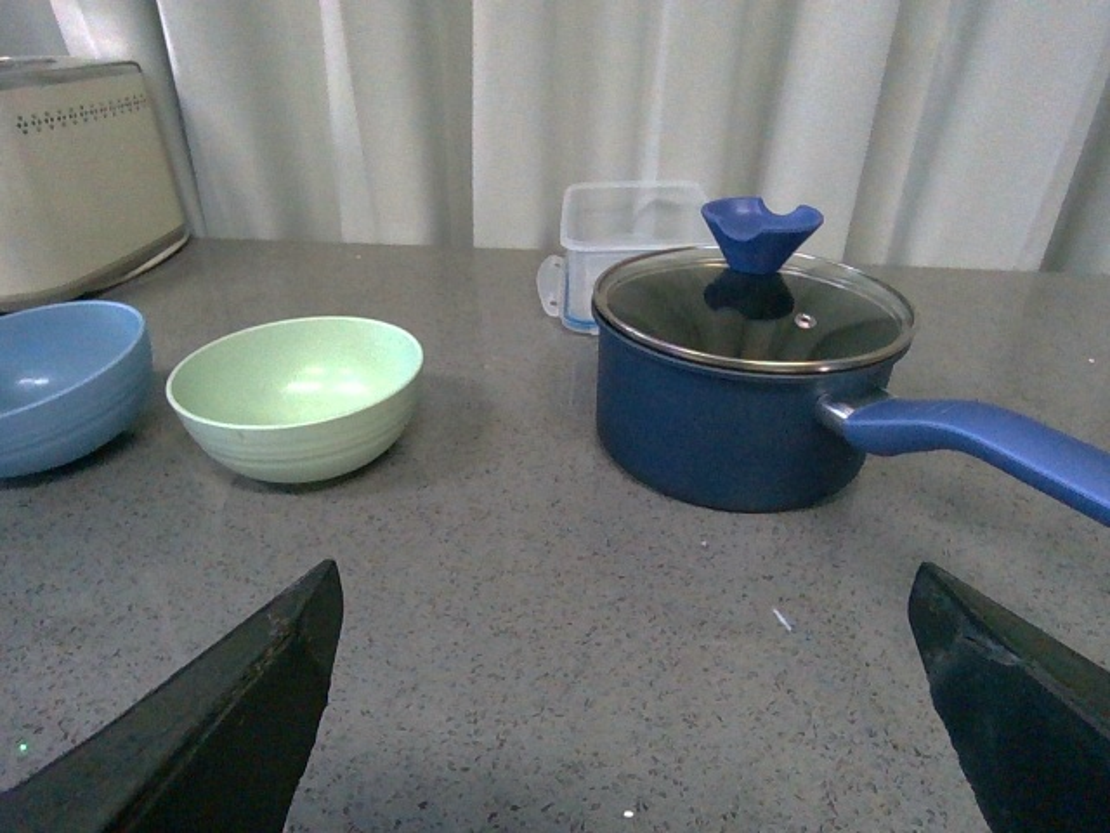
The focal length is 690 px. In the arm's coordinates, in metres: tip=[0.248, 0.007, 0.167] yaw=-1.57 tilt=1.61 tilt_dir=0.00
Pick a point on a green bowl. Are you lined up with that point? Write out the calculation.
Green bowl: pixel (295, 400)
Spot straight below the gripper: below the picture
Error right in the picture ≈ -0.175 m
Error up in the picture ≈ 0.312 m
Picture right, in the arm's axes = (cos(yaw), sin(yaw)) = (cos(-1.57), sin(-1.57)) = (0.001, -1.000)
Picture up, in the arm's axes = (-sin(yaw), cos(yaw)) = (1.000, 0.001)
Move = error right × picture right + error up × picture up = -0.175 × (0.001, -1.000) + 0.312 × (1.000, 0.001) = (0.312, 0.175) m
Goal = tip + move = (0.248, 0.007) + (0.312, 0.175) = (0.560, 0.182) m
Length of the move = √(0.312² + 0.175²) = 0.358 m
Lined up (within 0.02 m)? 0.358 ≥ 0.02, so no
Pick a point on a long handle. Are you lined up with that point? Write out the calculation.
Long handle: pixel (1058, 464)
Spot straight below the gripper: below the picture
Error right in the picture ≈ 0.162 m
Error up in the picture ≈ 0.122 m
Picture right, in the arm's axes = (cos(yaw), sin(yaw)) = (cos(-1.57), sin(-1.57)) = (0.001, -1.000)
Picture up, in the arm's axes = (-sin(yaw), cos(yaw)) = (1.000, 0.001)
Move = error right × picture right + error up × picture up = 0.162 × (0.001, -1.000) + 0.122 × (1.000, 0.001) = (0.122, -0.162) m
Goal = tip + move = (0.248, 0.007) + (0.122, -0.162) = (0.370, -0.155) m
Length of the move = √(0.122² + (-0.162)²) = 0.203 m
Lined up (within 0.02 m)? 0.203 ≥ 0.02, so no
